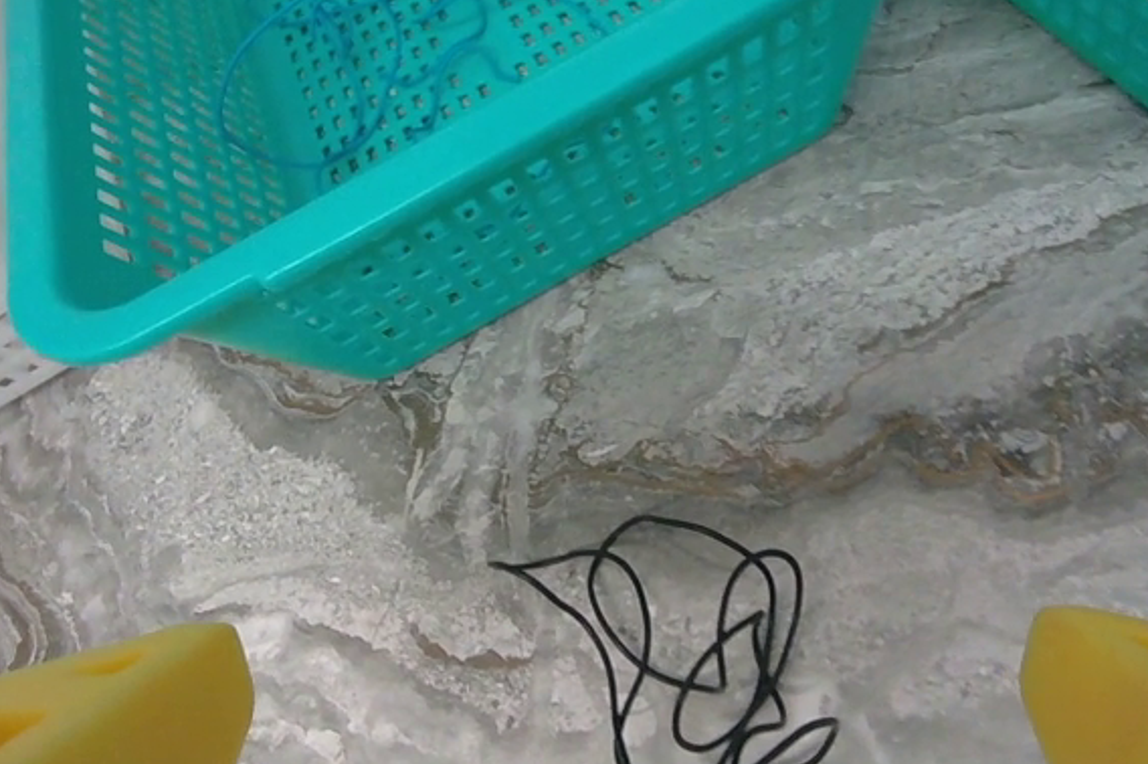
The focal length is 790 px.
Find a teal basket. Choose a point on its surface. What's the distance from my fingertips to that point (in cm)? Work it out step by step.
Where the fingertips would meet: at (636, 653), depth ≈ 9.3 cm
Teal basket: at (672, 19), depth ≈ 16.9 cm
Forward = object depth - fingertip depth = 16.9 - 9.3 = 7.6 cm
Right of the fingertips ≈ 0.9 cm
Down from the fingertips ≈ -10.7 cm
Distance = √(forward² + right² + down²) = √(7.6² + 0.9² + (-10.7)²) = 13.2 cm
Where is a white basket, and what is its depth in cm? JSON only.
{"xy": [11, 368], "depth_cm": 29.5}
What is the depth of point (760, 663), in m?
0.202
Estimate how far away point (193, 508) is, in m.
0.276
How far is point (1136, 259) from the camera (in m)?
0.226
